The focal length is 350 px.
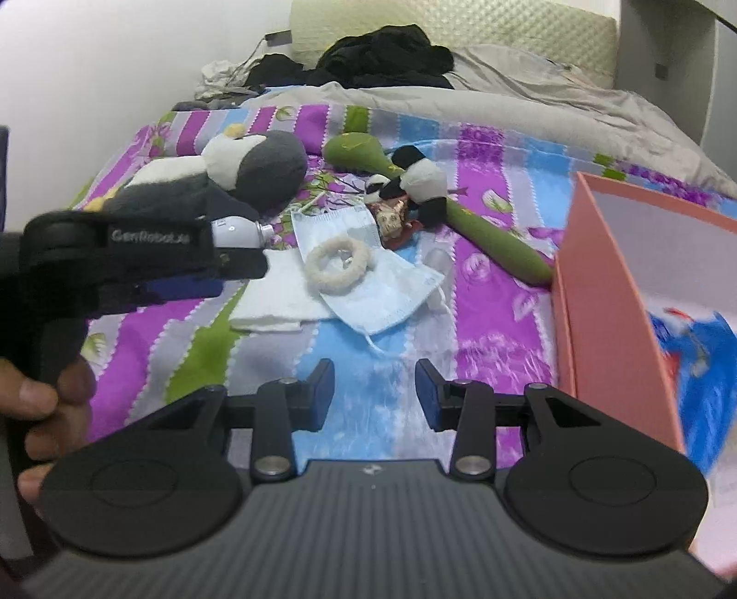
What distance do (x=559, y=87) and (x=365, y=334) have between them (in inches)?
36.45

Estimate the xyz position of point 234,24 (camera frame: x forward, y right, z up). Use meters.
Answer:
(1.547, -0.878, 1.665)

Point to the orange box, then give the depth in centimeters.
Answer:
(604,295), 17.0 centimeters

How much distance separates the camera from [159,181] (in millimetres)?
351

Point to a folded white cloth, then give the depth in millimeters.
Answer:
(281, 300), 309 millimeters

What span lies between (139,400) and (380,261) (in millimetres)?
263

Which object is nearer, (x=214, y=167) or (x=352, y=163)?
(x=214, y=167)

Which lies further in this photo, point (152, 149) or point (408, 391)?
point (152, 149)

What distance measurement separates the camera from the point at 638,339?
119mm

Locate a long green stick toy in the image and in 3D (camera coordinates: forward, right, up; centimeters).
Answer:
(488,235), at (35.3, 12.5, 5.7)

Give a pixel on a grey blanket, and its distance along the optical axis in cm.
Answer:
[530, 106], 55.4 cm

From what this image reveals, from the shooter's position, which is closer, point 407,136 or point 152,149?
point 407,136

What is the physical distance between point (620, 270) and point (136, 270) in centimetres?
23.6

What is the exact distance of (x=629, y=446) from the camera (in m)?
0.06

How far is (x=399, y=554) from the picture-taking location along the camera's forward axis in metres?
0.04

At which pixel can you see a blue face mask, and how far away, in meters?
(383,286), 0.314 meters

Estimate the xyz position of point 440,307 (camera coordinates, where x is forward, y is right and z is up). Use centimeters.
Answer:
(30.6, 6.0, -1.7)

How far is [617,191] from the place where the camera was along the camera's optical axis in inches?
9.64

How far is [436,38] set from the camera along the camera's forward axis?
4.732 feet

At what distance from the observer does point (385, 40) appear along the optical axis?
829 mm

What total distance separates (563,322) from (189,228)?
26.1cm

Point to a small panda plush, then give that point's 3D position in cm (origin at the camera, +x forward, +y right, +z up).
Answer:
(415, 180), at (37.4, 4.8, 12.3)

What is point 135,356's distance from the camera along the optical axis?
258 millimetres
